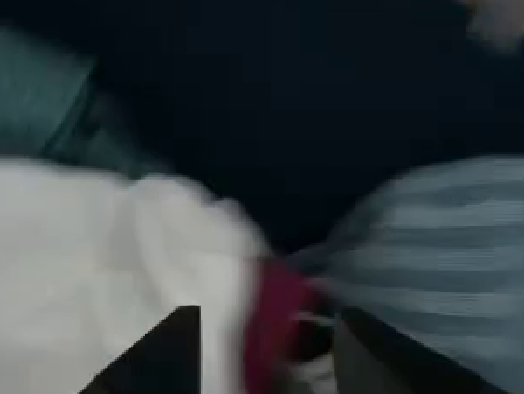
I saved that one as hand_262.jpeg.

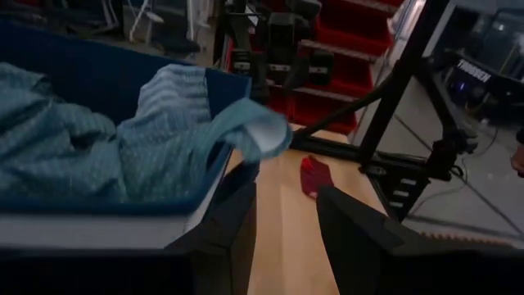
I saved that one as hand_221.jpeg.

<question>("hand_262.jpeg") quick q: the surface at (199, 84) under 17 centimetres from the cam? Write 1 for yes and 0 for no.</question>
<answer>0</answer>
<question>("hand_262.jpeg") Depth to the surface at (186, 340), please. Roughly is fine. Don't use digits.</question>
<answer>nine centimetres</answer>
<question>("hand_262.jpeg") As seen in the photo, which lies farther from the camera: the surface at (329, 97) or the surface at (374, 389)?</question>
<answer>the surface at (329, 97)</answer>
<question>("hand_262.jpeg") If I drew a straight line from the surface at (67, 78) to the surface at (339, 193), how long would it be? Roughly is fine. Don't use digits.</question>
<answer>fourteen centimetres</answer>
